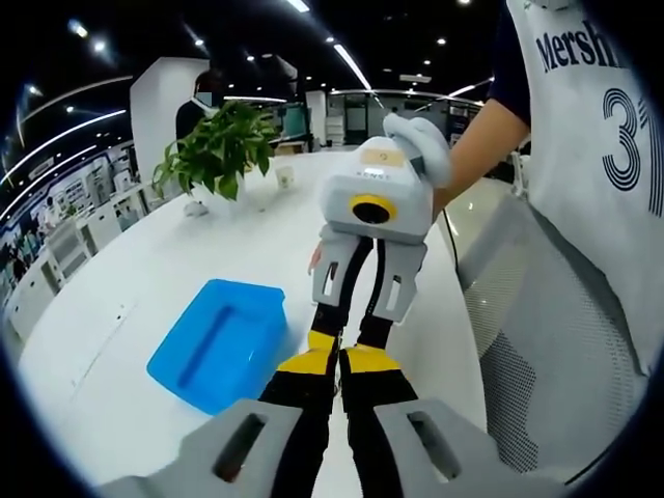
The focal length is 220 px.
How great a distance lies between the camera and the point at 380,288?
15.4 cm

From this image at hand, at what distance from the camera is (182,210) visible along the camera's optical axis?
0.73m

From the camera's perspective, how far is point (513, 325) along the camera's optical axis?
7.71 inches

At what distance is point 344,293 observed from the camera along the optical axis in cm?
16.3

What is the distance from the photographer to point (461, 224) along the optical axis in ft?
6.94

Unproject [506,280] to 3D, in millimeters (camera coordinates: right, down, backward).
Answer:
(239, 43, -234)

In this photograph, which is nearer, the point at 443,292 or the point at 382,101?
the point at 443,292

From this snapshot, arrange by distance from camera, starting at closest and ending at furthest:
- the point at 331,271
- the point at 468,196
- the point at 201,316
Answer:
the point at 331,271
the point at 201,316
the point at 468,196

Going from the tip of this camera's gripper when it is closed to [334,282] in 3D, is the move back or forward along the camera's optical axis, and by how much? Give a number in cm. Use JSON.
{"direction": "forward", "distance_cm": 4.8}

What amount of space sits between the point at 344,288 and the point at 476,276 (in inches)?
10.48

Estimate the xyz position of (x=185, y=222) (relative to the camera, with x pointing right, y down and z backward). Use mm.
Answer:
(-507, -92, -608)

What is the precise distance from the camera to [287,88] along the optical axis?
58.54 inches

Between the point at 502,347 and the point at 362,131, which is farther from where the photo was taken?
the point at 362,131

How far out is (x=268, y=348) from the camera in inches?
8.53

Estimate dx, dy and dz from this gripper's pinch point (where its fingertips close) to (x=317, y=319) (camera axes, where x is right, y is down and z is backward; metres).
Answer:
(-0.016, -0.007, -0.040)

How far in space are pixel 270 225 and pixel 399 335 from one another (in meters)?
0.41

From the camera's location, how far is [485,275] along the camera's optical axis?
0.29m

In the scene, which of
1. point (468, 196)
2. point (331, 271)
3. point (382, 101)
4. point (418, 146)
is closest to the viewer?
point (418, 146)

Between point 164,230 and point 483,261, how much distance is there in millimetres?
870

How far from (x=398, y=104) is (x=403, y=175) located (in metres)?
6.41

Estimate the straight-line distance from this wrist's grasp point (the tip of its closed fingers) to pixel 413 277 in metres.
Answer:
0.07

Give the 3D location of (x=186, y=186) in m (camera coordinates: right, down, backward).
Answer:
(-0.443, -0.188, -0.519)

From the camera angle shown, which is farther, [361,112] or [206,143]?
[361,112]

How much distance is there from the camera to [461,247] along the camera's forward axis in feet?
5.76

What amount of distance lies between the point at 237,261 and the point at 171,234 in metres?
0.35

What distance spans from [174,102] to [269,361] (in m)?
3.87

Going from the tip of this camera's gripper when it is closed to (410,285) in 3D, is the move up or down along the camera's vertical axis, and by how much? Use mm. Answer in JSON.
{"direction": "up", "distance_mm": 32}
